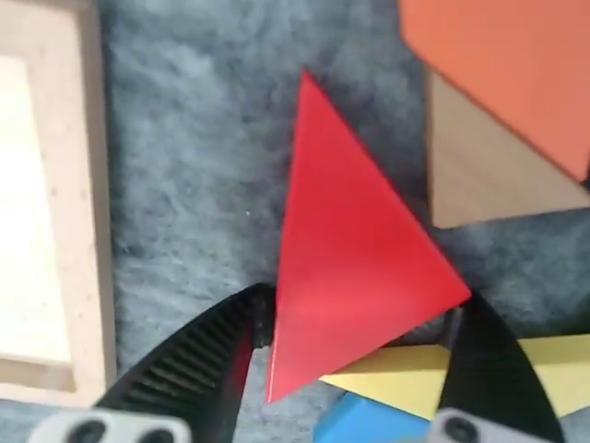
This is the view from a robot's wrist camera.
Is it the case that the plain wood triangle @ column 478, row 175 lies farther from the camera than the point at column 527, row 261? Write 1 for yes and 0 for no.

0

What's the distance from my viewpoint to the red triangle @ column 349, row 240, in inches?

About 3.8 in.

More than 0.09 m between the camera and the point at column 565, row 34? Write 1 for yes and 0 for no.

0

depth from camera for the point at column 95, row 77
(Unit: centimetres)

I'd say 7.8 cm.

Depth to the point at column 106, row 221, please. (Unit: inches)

Its depth is about 3.9 in.

